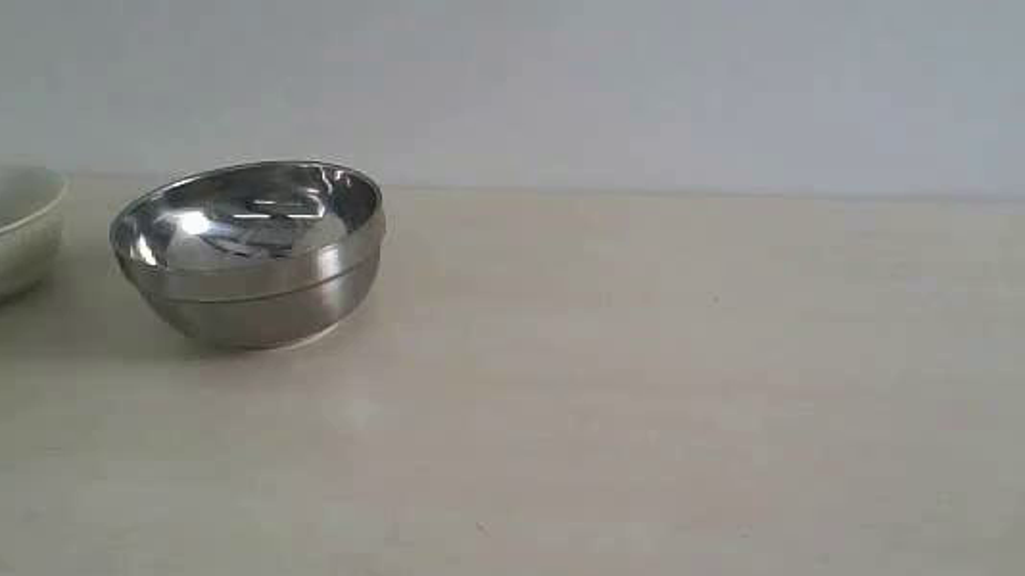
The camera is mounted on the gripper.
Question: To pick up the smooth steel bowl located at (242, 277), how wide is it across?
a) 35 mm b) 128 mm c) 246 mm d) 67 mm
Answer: b

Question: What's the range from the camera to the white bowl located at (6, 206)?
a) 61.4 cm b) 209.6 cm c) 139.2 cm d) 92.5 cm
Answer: a

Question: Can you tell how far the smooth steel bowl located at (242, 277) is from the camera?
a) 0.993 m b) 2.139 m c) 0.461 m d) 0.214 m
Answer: c

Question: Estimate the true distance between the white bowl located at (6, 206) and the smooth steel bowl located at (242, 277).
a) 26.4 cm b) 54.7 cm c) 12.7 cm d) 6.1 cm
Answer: a

